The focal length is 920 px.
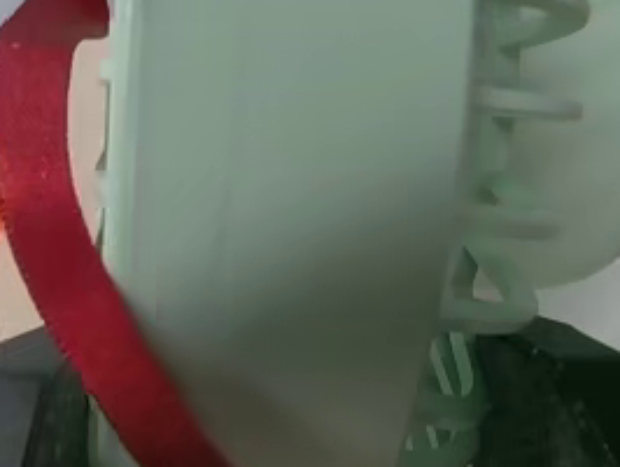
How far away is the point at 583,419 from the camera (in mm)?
70

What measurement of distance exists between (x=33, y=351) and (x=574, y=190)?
0.06m

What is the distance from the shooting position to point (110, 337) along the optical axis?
0.06 meters

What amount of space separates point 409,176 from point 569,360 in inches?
0.88

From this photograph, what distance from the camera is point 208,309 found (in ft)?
0.21

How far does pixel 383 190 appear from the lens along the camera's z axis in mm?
64

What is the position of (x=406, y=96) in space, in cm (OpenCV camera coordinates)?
(0.6, -0.9, 6.4)

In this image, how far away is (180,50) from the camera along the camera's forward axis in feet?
0.20

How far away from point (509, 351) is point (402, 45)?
3.2 cm

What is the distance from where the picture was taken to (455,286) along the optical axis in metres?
0.07

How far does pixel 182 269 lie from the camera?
0.206 ft

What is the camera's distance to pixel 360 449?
7.1cm

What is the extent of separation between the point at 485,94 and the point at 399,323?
0.02 meters

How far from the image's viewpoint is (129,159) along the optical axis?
6.1 cm

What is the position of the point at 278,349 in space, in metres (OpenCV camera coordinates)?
(-0.002, 0.008, 0.066)

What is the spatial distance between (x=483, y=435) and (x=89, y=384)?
42 mm

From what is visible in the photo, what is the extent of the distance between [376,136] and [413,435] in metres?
0.04

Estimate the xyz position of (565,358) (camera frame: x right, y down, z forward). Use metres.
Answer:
(0.020, 0.010, 0.074)
